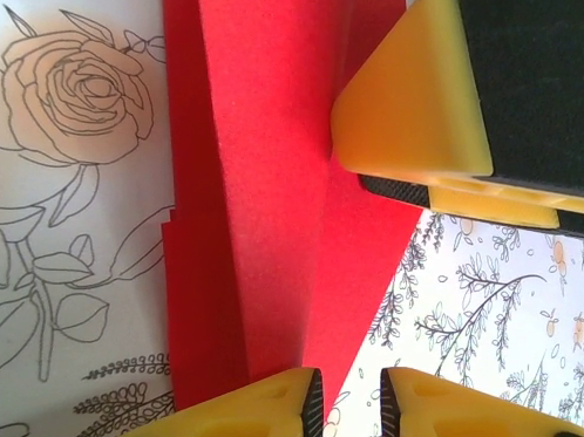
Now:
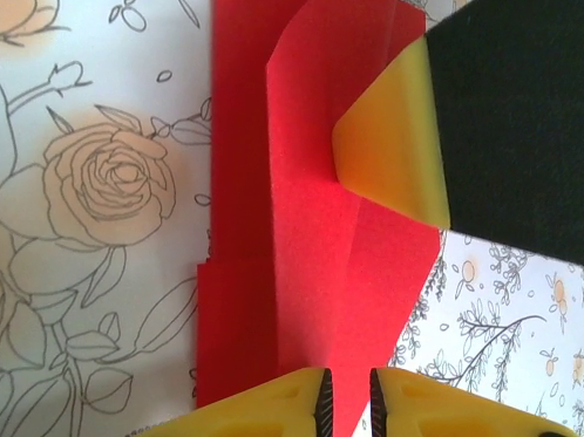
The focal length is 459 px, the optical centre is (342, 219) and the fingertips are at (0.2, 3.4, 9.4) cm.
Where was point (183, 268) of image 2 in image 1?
[162, 194]
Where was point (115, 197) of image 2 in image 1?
[86, 111]
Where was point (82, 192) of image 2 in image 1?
[48, 102]
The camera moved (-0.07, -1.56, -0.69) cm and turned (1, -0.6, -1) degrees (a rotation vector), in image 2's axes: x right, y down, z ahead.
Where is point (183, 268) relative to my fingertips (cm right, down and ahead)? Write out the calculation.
In image 1: (162, 194)
Lens distortion: small
Without the rotation = (162, 194) rotated by (-1, 0.6, 1) degrees = (168, 199)
Shift in y = 199 - 268 = -69 px
Pixels from centre = 199 - 219 = -20 px
Depth = (focal length × move down - pixels from centre × move ahead) / shift = (459 × (-1.56) - (-20) × (-0.69)) / (-69) = (-716.04 - 13.8) / (-69) = -729.84 / (-69) = 10.6 cm
Right of the camera = (x - centre x) × depth / focal length = (183 - 342) × 10.6 / 459 = -3.7 cm
Down from the camera = (y - centre y) × depth / focal length = (268 - 219) × 10.6 / 459 = 1.1 cm
From the fingertips = (right, down, depth) - fingertips = (-3.7, 1.1, 10.6) - (0.2, 3.4, 9.4) = (-3.9, -2.3, 1.2) cm
If I closed now, would that point be between the fingertips? no
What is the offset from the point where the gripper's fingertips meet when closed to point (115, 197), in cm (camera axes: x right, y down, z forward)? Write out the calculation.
In image 1: (86, 111)
Lens distortion: small
Without the rotation = (86, 111) rotated by (-1, 0.6, 1) degrees = (95, 116)
Shift in y = 116 - 197 = -81 px
Pixels from centre = 116 - 219 = -103 px
Depth = (focal length × move down - pixels from centre × move ahead) / shift = (459 × (-1.56) - (-103) × (-0.69)) / (-81) = (-716.04 - 71.07) / (-81) = -787.11 / (-81) = 9.7 cm
Right of the camera = (x - centre x) × depth / focal length = (115 - 342) × 9.7 / 459 = -4.8 cm
Down from the camera = (y - centre y) × depth / focal length = (197 - 219) × 9.7 / 459 = -0.5 cm
From the fingertips = (right, down, depth) - fingertips = (-4.8, -0.5, 9.7) - (0.2, 3.4, 9.4) = (-5.0, -3.9, 0.3) cm
If I closed now, would that point be between the fingertips? no
